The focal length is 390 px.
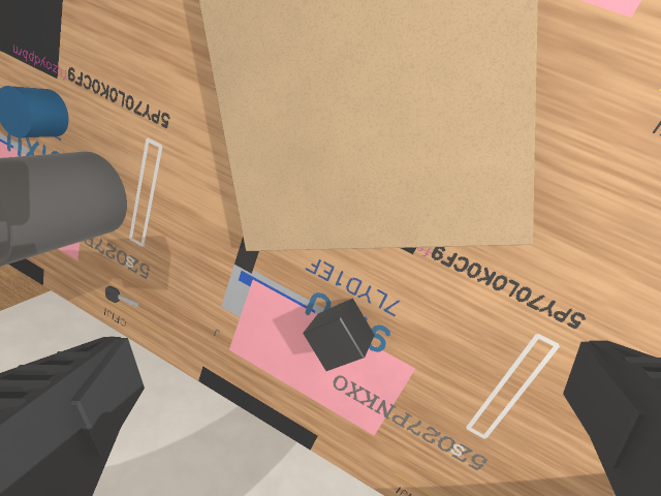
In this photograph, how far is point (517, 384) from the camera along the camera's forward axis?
33.1cm

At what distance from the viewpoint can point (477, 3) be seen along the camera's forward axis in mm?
242

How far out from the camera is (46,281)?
0.49 m

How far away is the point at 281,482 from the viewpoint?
68.8cm

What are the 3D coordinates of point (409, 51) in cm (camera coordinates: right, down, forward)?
(5.3, -13.3, 26.2)

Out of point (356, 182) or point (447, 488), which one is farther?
point (447, 488)

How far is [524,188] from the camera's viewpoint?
10.39 inches

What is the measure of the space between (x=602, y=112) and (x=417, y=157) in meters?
0.12

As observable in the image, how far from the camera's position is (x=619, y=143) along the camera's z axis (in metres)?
0.26

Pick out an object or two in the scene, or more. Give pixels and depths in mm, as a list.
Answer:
- box [377, 120]: 282 mm
- cylinder [32, 112]: 369 mm
- mug [57, 203]: 341 mm
- key [117, 297]: 455 mm
- block [339, 335]: 326 mm

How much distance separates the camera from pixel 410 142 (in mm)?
279

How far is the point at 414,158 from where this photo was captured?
28.1 centimetres

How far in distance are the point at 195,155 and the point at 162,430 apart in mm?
552

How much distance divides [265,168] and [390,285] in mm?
147

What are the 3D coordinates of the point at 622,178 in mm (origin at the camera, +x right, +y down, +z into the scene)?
(199, -47, 264)

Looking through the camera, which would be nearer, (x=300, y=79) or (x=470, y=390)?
(x=300, y=79)

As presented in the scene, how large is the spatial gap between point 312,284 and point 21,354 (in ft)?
2.22

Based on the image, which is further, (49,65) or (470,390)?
(49,65)
